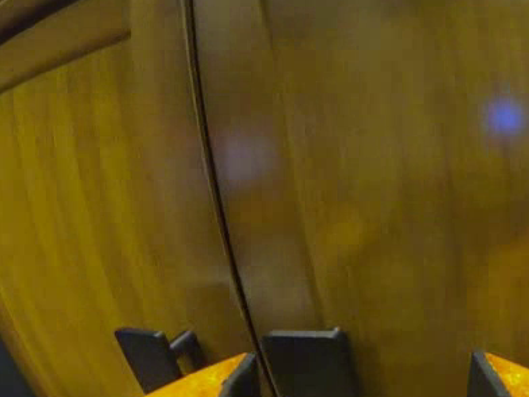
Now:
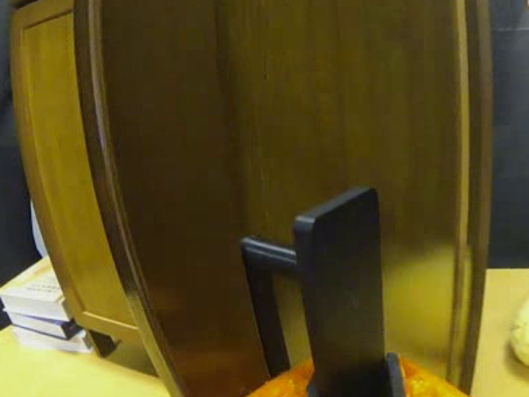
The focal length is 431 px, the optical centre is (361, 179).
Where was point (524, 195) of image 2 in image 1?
out of view
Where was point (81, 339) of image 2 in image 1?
out of view
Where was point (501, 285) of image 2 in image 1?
out of view
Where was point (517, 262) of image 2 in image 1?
out of view
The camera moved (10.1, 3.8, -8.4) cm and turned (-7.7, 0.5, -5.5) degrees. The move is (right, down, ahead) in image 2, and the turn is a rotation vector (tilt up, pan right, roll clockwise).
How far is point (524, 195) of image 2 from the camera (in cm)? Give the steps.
Match in image 1: out of view, so can't triangulate
Depth by eye ≈ 102.8 cm
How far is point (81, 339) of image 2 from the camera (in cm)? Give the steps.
Match in image 1: out of view, so can't triangulate
Depth by eye ≈ 55.4 cm
